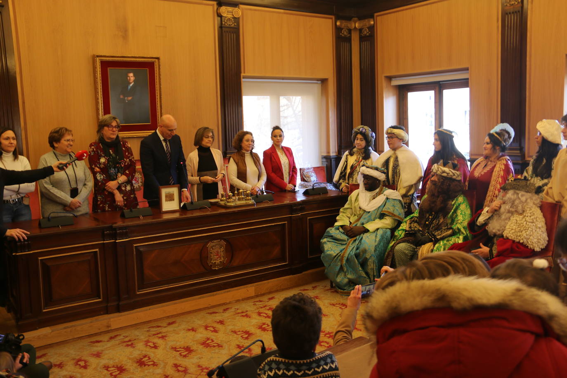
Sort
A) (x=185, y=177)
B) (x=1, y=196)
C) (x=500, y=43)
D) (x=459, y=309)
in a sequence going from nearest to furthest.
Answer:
(x=459, y=309) < (x=1, y=196) < (x=185, y=177) < (x=500, y=43)

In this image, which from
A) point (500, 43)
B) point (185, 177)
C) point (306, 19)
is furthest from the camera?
point (306, 19)

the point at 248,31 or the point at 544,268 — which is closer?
the point at 544,268

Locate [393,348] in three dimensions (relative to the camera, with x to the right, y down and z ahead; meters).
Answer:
(0.28, 0.40, 1.31)

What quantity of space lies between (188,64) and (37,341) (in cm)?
416

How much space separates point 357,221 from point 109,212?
7.87ft

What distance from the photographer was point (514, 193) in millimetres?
4105

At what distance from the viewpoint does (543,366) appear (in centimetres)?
122

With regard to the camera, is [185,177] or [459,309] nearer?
[459,309]

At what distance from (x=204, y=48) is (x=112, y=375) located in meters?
4.74

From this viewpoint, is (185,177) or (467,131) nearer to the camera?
(185,177)

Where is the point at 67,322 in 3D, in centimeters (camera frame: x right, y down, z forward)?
(-172, 106, 412)

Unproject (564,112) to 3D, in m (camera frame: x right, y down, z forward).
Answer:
(3.31, -0.90, 6.11)

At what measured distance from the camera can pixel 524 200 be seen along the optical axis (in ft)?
13.3

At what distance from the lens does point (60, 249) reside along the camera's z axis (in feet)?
13.3

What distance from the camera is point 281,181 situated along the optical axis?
604 centimetres

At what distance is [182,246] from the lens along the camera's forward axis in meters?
4.61

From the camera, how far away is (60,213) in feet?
14.1

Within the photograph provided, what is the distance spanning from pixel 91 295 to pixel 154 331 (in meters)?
0.59

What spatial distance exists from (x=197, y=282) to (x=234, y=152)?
9.47 ft

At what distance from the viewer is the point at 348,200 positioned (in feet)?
17.7

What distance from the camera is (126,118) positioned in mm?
6508

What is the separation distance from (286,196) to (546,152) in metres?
2.56
